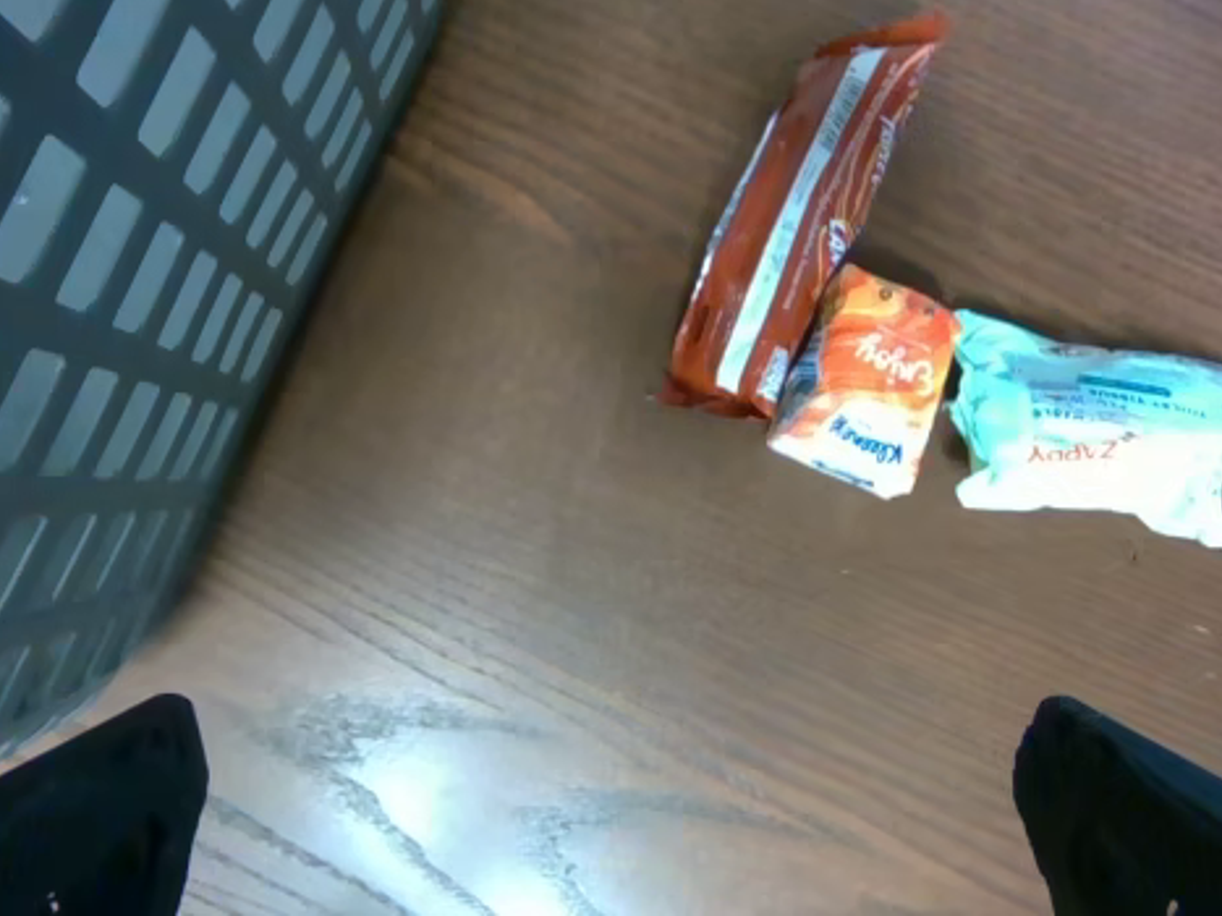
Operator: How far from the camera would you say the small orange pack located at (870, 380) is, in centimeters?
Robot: 30.5 centimeters
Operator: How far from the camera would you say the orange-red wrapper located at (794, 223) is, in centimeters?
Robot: 31.1 centimeters
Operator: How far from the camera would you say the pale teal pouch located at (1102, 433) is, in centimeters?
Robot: 30.0 centimeters
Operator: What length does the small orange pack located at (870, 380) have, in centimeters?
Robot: 7.4 centimeters
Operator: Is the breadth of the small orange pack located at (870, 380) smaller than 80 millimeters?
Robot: Yes
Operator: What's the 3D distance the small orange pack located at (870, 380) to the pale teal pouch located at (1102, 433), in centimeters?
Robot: 8.4 centimeters
